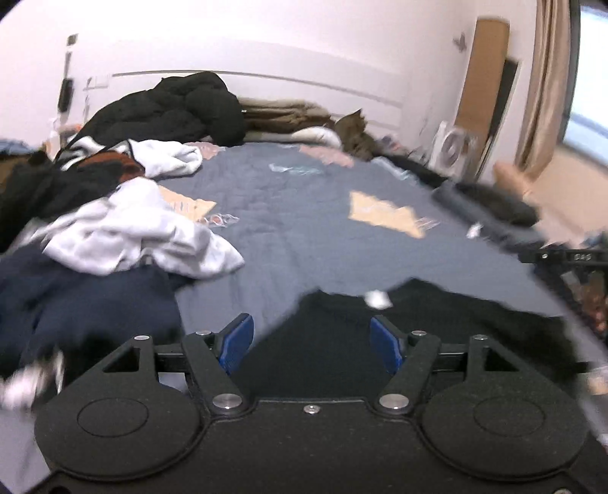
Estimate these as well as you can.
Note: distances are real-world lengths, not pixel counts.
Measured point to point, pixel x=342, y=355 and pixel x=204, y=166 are 66.4 cm apart.
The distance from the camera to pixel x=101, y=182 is 33.1 cm.
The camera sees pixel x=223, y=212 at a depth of 54.3 cm.
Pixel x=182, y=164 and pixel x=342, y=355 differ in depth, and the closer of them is pixel x=342, y=355.
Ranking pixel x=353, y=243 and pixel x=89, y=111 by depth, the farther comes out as pixel x=89, y=111.
